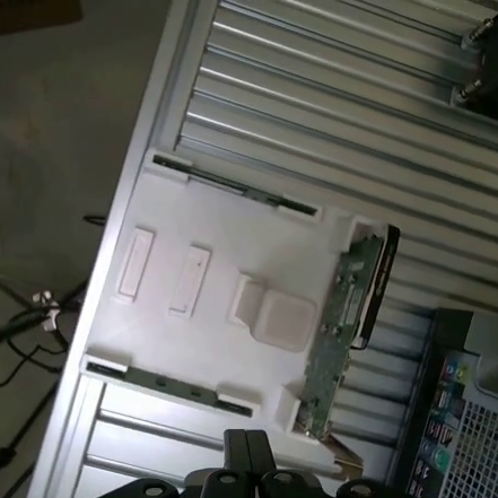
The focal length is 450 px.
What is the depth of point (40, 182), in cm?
118.4
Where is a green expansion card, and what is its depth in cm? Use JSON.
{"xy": [363, 271], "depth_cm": 31.4}
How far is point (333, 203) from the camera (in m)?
0.383
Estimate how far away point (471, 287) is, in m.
0.395
